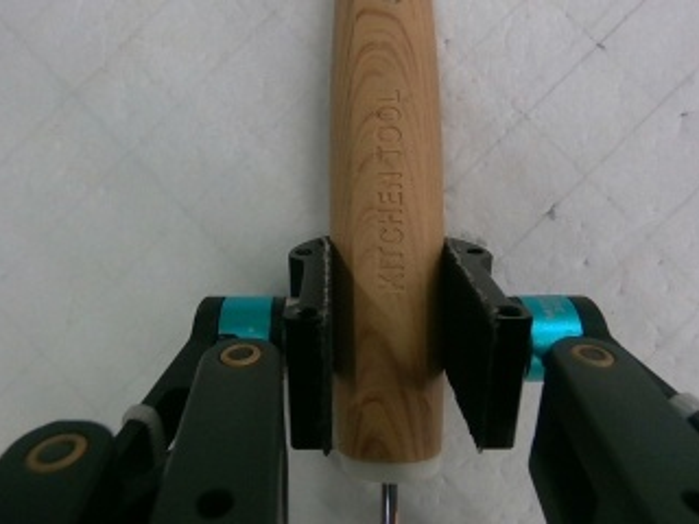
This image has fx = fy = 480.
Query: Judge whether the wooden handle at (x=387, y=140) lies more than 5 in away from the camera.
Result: no
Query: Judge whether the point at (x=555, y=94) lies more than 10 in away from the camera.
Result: no
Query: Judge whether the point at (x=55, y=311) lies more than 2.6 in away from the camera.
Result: yes
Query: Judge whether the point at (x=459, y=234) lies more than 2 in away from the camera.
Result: yes
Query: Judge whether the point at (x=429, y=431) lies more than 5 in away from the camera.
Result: no
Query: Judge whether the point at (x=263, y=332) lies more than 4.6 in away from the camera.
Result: no
